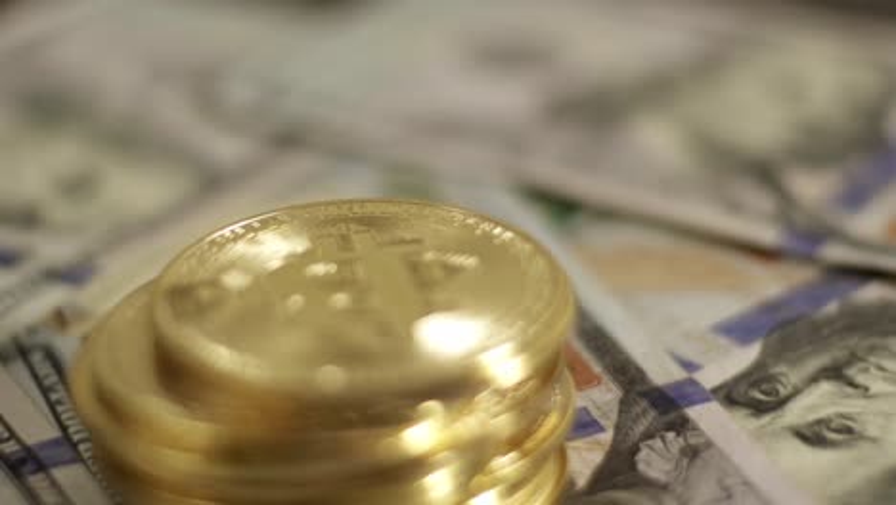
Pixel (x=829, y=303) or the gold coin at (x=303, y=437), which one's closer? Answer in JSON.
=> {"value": "gold coin at (x=303, y=437)"}
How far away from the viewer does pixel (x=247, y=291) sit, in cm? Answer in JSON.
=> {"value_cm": 16.2}
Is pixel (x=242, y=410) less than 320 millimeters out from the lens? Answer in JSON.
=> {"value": true}
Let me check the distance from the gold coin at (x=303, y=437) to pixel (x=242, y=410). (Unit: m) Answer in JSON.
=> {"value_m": 0.006}
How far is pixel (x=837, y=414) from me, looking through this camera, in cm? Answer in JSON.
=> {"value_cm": 19.5}
